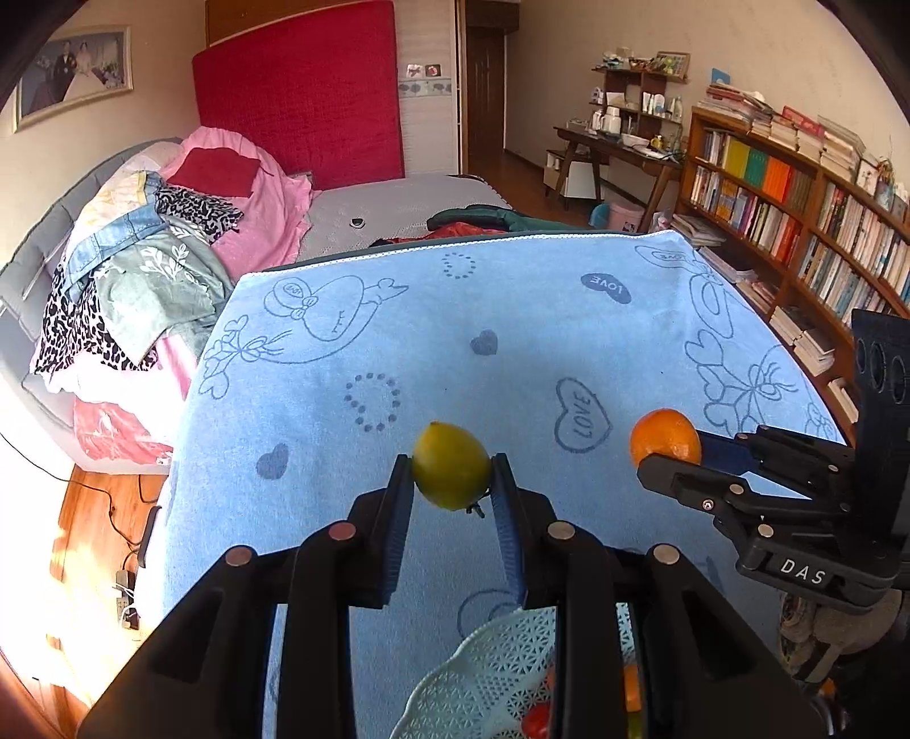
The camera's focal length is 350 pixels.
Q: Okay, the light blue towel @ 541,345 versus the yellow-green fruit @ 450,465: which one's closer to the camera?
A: The yellow-green fruit
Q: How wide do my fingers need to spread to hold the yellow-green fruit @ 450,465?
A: Approx. 2.9 centimetres
